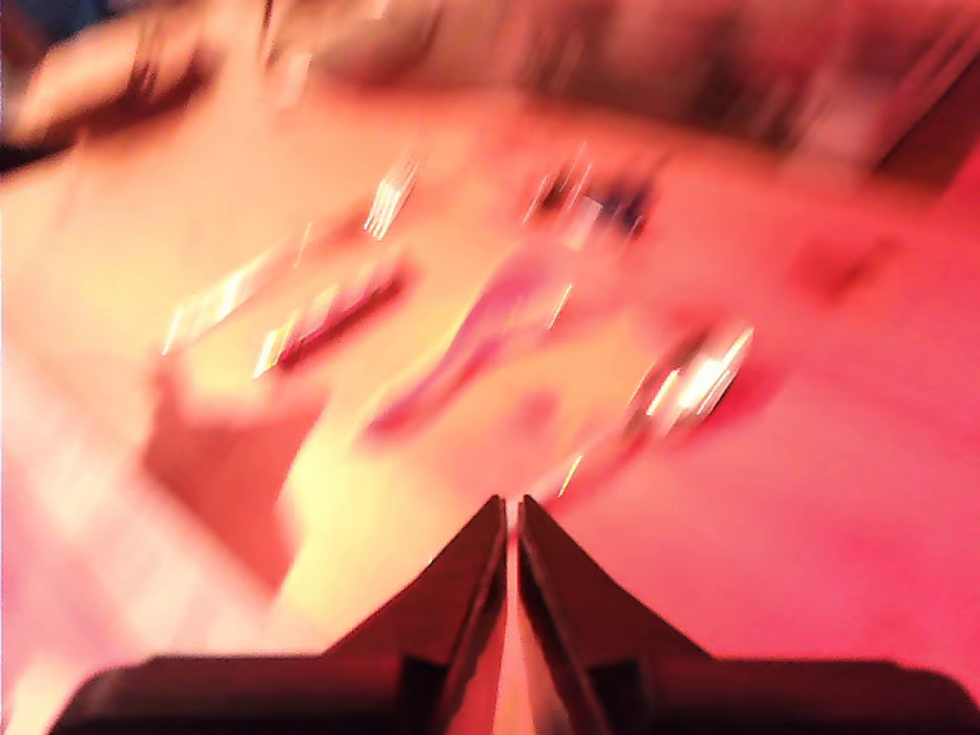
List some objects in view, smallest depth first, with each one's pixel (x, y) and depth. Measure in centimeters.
shiny metal spoon: [679, 392]; 34.5 cm
small dark blue object: [634, 215]; 46.5 cm
small dark blue object: [613, 201]; 47.8 cm
small white object: [296, 77]; 72.2 cm

